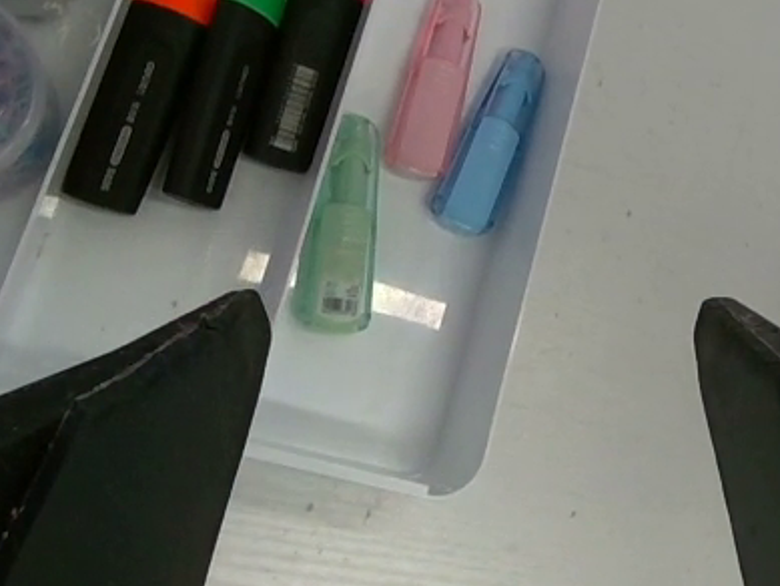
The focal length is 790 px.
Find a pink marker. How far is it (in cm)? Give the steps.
Location: (430, 111)
Edges: (408, 73), (466, 90)
Span in the image = √((466 - 408)² + (90 - 73)²) = 60 px
Real span ≈ 2.5 cm
Distance = focal length · real span / span in the image = 790 · 2.5 / 60 = 32.9 cm
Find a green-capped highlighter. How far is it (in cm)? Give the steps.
Location: (335, 261)
Edges: (328, 332), (347, 114)
Span in the image = √((347 - 328)² + (332 - 114)²) = 219 px
Real span ≈ 8.6 cm
Distance = focal length · real span / span in the image = 790 · 8.6 / 219 = 31.0 cm
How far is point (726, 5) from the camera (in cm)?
41.3
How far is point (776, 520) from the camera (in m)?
0.11
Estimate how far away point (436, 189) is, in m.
0.33
